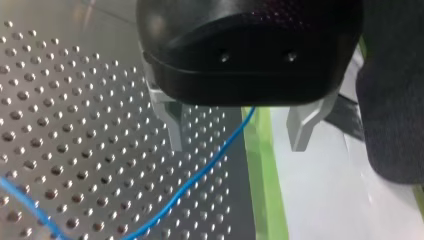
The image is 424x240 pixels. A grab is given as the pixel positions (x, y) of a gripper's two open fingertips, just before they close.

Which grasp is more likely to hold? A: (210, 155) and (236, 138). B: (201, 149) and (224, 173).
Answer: B

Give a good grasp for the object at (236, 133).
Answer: [[216, 139], [231, 154]]

